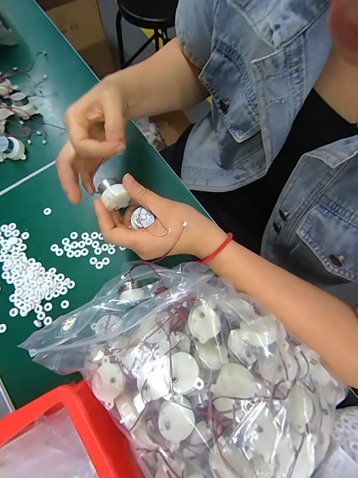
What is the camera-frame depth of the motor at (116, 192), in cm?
24.9
